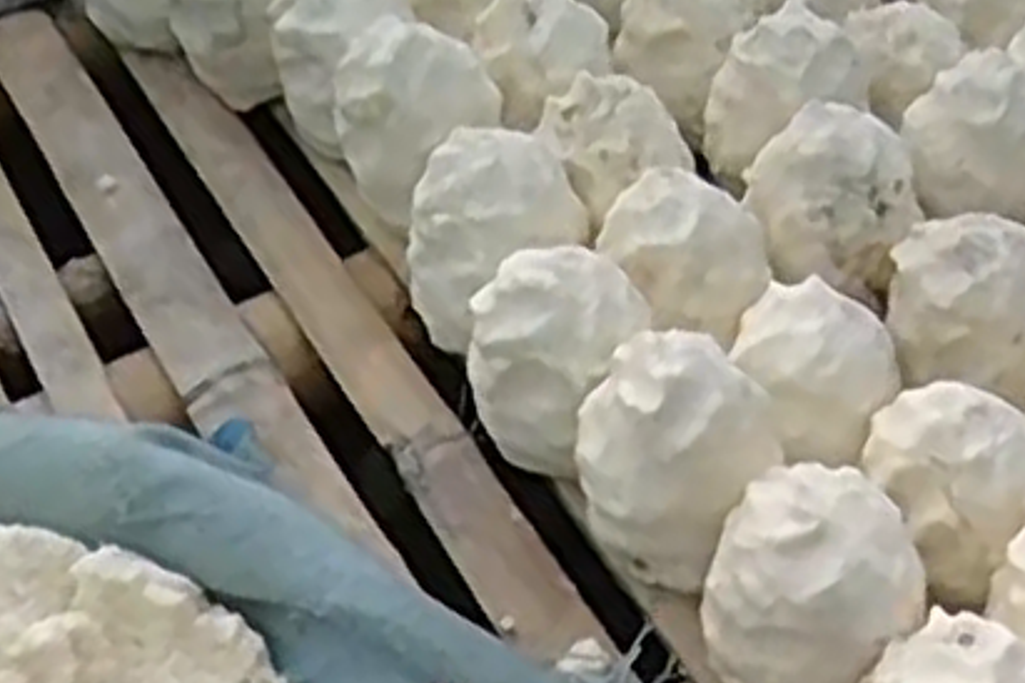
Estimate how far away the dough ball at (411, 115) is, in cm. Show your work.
Endpoints: (473, 51), (356, 182)
Real span ≈ 9.1 cm
Apparent span = sqrt((473 - 356)^2 + (182 - 51)^2) = 176 px
Focal length ≈ 1550 px
Distance = focal length * real span / apparent span = 1550 * 9.1 / 176 = 80.1 cm
